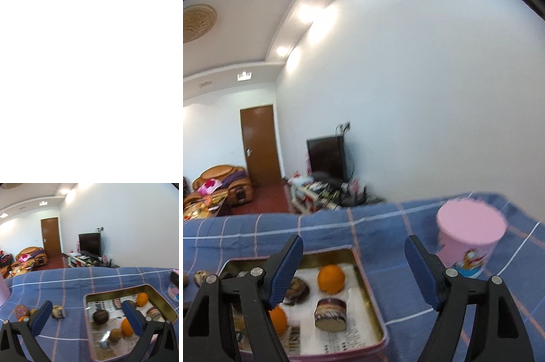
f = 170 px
the pink cartoon-printed cup seen at (468, 239) depth estimate: 158 mm.
point (228, 245) depth estimate: 230 mm.
point (497, 215) depth estimate: 183 mm.
point (387, 157) depth estimate: 1275 mm.
point (255, 166) depth estimate: 3615 mm.
